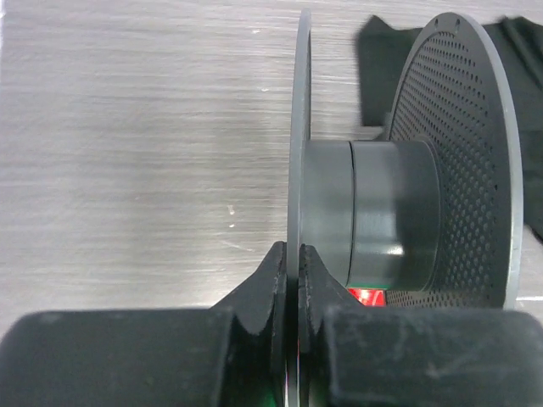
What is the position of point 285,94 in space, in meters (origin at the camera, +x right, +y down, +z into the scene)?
(0.017, -0.128, 0.432)

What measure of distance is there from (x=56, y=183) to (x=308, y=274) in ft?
1.254

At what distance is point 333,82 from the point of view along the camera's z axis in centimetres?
43.9

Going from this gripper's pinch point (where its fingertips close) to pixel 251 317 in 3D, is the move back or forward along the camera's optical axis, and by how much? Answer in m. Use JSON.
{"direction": "back", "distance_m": 0.075}

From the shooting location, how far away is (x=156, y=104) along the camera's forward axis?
0.418m

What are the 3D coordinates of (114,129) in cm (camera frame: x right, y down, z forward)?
(-17.0, -8.1, 41.1)

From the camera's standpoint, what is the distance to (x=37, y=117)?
405mm

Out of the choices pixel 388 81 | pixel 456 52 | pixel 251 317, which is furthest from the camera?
pixel 388 81

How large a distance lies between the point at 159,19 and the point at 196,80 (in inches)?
3.28

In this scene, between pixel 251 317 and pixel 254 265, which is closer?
pixel 251 317

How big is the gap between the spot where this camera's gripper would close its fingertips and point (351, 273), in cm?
4.0

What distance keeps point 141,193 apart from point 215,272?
0.387ft

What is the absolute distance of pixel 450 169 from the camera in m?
0.150

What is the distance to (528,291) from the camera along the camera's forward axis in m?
0.437

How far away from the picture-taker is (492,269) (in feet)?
0.371

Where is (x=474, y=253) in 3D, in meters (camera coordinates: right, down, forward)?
(0.072, 0.018, 0.125)

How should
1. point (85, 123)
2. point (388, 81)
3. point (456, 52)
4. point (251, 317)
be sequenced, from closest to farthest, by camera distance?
point (251, 317) → point (456, 52) → point (85, 123) → point (388, 81)

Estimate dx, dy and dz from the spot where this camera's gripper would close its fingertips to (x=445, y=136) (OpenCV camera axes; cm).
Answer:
(6.8, -4.8, 0.6)

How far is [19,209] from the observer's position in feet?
1.297

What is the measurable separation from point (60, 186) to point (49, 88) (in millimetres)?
108

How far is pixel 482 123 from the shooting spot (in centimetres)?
12.5

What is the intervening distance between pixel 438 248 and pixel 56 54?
0.439 metres

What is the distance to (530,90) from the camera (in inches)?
17.28

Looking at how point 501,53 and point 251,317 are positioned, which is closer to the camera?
point 251,317

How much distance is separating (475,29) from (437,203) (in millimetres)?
71

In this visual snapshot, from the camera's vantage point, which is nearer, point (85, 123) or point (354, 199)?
point (354, 199)

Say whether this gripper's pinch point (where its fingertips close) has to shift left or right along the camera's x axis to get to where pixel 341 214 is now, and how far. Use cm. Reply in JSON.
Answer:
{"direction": "right", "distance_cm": 2.4}
